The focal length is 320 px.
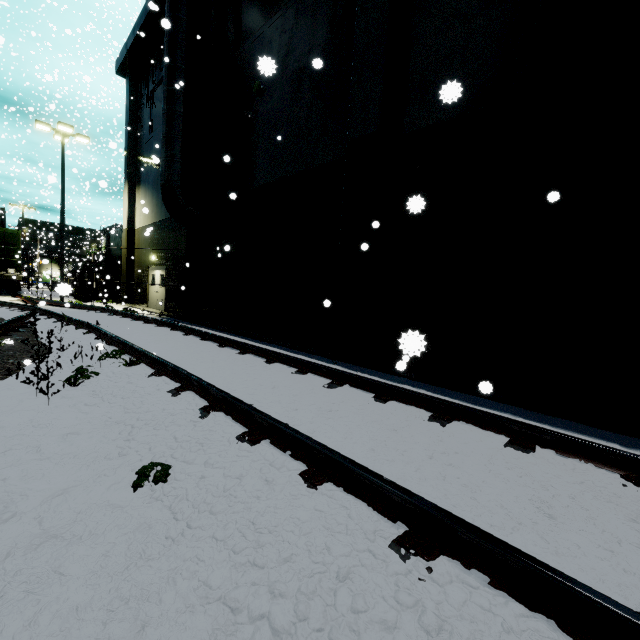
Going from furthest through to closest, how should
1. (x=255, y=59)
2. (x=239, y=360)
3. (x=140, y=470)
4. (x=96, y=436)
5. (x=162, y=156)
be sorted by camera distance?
1. (x=162, y=156)
2. (x=255, y=59)
3. (x=239, y=360)
4. (x=96, y=436)
5. (x=140, y=470)

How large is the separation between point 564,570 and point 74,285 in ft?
137

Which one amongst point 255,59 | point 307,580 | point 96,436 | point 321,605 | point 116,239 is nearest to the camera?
point 321,605

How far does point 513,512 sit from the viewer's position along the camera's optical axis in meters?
2.19

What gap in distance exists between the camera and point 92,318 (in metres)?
10.6

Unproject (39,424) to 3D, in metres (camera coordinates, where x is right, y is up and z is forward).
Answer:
(-2.84, -1.06, 3.23)

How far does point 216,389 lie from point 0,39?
25.9 ft

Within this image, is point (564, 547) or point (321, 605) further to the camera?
point (564, 547)

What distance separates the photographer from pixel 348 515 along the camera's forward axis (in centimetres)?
199

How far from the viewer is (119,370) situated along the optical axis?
5062mm

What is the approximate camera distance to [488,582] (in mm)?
1574

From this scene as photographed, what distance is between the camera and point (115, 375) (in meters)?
4.85

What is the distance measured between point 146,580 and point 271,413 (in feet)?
6.80

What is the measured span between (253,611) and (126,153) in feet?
85.2

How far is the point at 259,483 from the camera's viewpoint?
2293mm

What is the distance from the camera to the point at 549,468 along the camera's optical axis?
2855 millimetres

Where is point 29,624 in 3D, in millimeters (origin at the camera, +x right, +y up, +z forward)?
(-1243, -1303, 1369)

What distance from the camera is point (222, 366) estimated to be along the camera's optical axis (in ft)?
18.7

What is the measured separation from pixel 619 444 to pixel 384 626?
4.03 metres

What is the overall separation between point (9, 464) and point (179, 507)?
1.55 meters

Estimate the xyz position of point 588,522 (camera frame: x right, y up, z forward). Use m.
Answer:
(1.78, -1.34, 2.12)

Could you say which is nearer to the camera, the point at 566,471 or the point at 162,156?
the point at 566,471

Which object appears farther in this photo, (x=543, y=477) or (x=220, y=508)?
(x=543, y=477)
